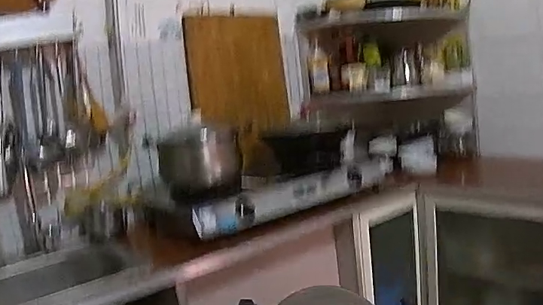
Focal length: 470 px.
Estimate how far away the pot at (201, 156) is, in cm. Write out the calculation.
True span ≈ 23.8 cm
Edges: (158, 166), (241, 153)
Apparent span = √((241 - 158)² + (166 - 153)²) = 84 px
Depth = focal length × true span / apparent span = 470 × 23.8 / 84 = 133.2 cm
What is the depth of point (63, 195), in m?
1.26
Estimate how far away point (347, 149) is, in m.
1.71
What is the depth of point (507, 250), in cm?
141.9
